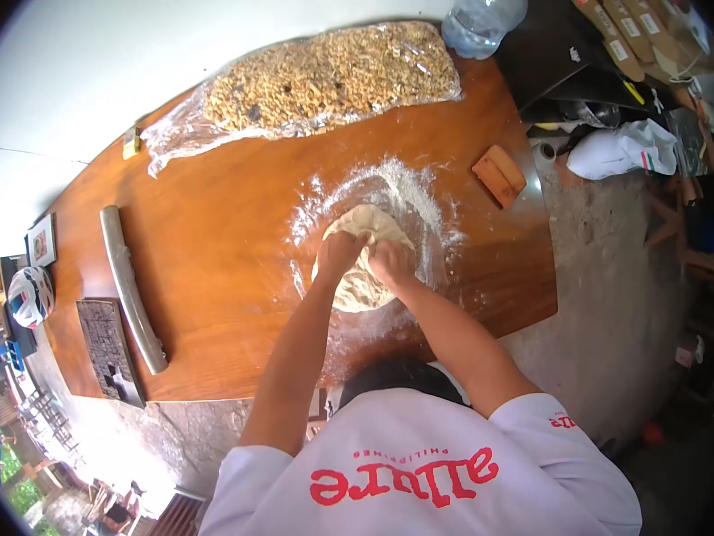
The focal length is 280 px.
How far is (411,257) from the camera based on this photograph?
55.9cm

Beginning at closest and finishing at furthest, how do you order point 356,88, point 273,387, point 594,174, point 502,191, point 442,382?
point 273,387 → point 442,382 → point 356,88 → point 502,191 → point 594,174

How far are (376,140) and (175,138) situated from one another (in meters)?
0.545

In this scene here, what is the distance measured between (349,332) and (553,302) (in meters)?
0.585

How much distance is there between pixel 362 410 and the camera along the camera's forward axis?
32.0cm

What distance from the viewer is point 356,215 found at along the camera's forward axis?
0.584 m

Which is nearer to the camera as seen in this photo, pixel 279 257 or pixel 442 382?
pixel 442 382

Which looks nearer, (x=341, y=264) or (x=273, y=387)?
(x=273, y=387)

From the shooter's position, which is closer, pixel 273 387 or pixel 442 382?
pixel 273 387

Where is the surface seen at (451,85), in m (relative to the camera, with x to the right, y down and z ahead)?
(0.229, -0.443, 0.531)

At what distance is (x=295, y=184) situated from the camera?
604 millimetres

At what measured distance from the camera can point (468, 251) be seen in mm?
626

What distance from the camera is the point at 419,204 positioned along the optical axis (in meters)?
0.604

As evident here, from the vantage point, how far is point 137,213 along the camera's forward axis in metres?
0.616

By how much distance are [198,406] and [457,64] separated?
2345 mm

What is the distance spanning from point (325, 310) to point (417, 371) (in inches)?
9.69

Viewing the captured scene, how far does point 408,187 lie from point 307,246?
10.55 inches

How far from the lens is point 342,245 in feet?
1.698

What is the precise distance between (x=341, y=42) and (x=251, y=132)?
31.1cm

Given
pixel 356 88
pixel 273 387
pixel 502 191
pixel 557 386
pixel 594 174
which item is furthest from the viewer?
pixel 557 386

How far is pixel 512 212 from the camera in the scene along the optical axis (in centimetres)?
60.8

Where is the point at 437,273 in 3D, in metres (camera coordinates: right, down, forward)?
(0.188, 0.014, 0.628)

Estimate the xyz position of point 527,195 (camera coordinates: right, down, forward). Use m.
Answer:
(0.442, -0.188, 0.596)
